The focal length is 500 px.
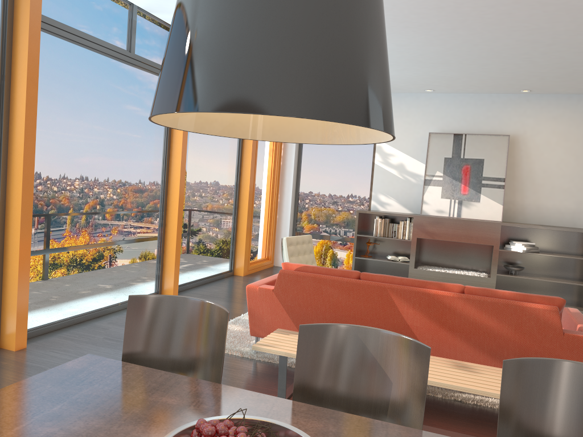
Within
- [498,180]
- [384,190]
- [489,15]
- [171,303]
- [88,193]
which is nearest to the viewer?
[171,303]

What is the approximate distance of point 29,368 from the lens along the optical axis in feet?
12.2

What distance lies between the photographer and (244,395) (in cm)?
182

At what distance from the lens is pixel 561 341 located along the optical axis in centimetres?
338

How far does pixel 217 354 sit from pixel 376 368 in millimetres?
630

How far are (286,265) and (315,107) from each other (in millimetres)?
3235

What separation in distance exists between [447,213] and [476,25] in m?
3.57

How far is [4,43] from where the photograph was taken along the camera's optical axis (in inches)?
153

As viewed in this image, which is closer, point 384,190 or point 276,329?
point 276,329

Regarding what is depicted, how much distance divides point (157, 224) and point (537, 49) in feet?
15.4

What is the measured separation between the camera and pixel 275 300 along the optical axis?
161 inches

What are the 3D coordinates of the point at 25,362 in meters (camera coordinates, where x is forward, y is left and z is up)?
(3.80, 2.00, -1.12)

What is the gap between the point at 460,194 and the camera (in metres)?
7.85

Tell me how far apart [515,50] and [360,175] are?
3.61 m

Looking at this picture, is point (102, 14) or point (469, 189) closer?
point (102, 14)

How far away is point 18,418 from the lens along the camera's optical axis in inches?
60.5

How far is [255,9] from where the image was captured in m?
0.93

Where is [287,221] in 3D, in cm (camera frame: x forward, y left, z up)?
(905, 7, -12)

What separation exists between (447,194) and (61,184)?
5.63 m

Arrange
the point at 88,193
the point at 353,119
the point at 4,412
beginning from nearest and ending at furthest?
the point at 353,119 → the point at 4,412 → the point at 88,193

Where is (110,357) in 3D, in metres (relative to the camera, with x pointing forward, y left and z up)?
(4.05, 1.45, -1.15)

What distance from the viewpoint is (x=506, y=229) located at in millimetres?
7782

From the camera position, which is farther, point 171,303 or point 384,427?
point 171,303
